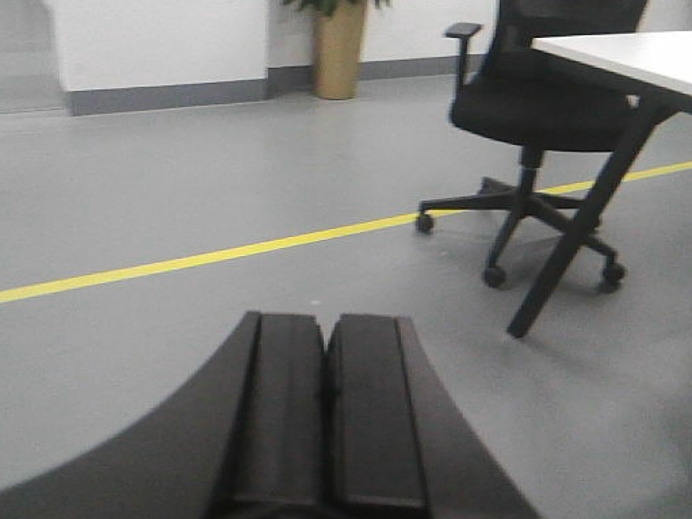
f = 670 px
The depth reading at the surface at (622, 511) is 1.3 m.
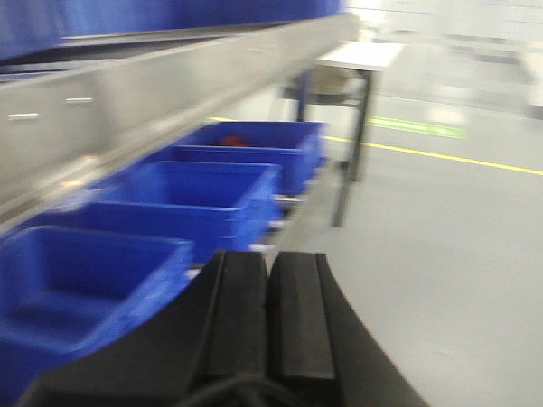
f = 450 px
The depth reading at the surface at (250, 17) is 1.3 m.
